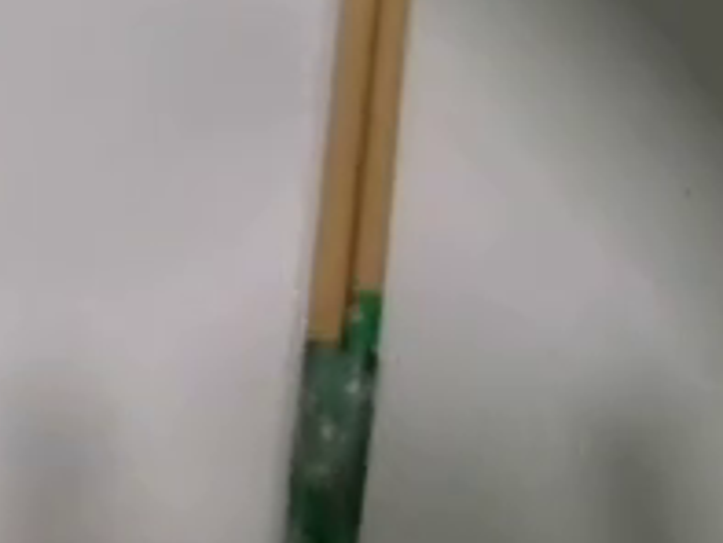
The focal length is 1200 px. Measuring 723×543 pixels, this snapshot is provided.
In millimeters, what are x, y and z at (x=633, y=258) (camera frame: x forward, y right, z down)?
(241, 52, -2)

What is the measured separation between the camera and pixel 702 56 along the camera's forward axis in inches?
9.93

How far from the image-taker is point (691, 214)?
24.5cm

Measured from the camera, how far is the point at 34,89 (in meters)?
0.224

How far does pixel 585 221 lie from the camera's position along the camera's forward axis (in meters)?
0.240

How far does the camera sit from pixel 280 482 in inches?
8.57

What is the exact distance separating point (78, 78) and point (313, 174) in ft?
0.157

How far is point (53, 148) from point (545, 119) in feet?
0.313

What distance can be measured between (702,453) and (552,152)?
0.212 ft

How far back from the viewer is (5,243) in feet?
0.711

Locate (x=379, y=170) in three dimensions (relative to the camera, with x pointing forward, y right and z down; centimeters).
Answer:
(23.3, 0.3, -1.9)

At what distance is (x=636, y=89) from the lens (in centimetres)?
24.8

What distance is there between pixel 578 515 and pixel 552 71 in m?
0.087

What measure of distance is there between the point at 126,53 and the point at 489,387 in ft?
0.307

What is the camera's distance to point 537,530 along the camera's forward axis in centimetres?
22.5

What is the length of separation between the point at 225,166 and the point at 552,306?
0.222ft

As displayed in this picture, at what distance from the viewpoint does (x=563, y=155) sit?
0.794ft

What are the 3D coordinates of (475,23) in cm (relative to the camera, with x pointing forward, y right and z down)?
(24.4, 2.2, -4.8)
